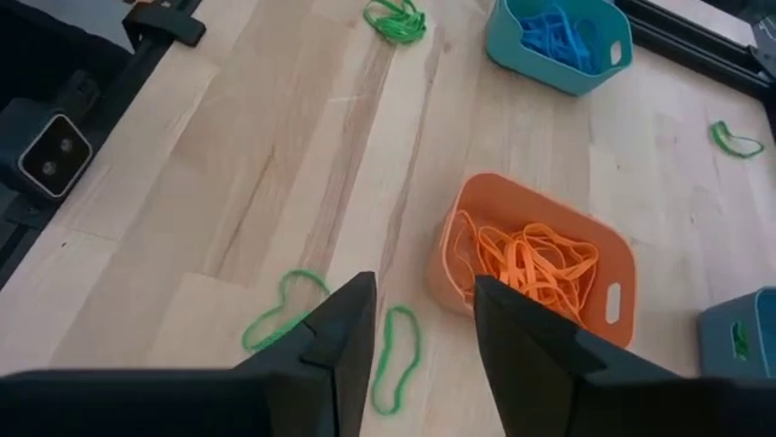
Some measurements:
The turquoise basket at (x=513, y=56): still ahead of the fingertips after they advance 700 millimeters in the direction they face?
No
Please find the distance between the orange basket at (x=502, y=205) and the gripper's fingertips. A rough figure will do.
About 228 millimeters
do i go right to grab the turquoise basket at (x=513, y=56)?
Yes
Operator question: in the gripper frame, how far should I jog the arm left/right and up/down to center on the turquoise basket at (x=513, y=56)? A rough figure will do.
120 millimeters to the right, then 73 millimeters up
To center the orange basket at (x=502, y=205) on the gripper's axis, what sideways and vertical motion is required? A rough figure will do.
80 millimeters to the right, then 45 millimeters down
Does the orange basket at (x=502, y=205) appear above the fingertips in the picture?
Yes
